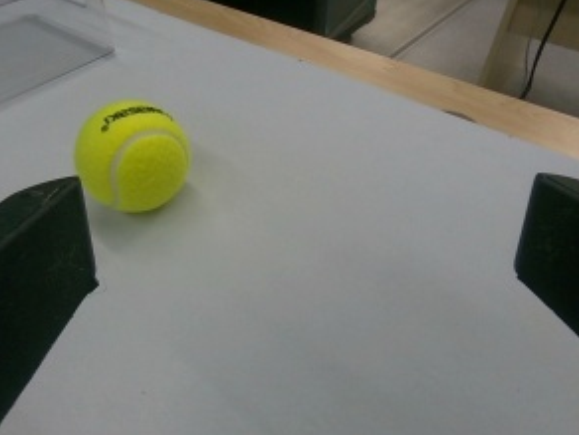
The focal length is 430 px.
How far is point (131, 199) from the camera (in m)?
0.245
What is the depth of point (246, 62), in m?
0.421
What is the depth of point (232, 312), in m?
0.225
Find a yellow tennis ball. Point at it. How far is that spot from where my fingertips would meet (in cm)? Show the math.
Where the fingertips would meet: pixel (306, 223), depth ≈ 11.2 cm
Yellow tennis ball: pixel (131, 144), depth ≈ 23.4 cm
Ahead = object depth − fingertip depth = 23.4 − 11.2 = 12.2 cm
Right of the fingertips ≈ -8.5 cm
Down from the fingertips ≈ -3.6 cm
Distance = √(ahead² + right² + down²) = √(12.2² + (-8.5)² + (-3.6)²) = 15.3 cm
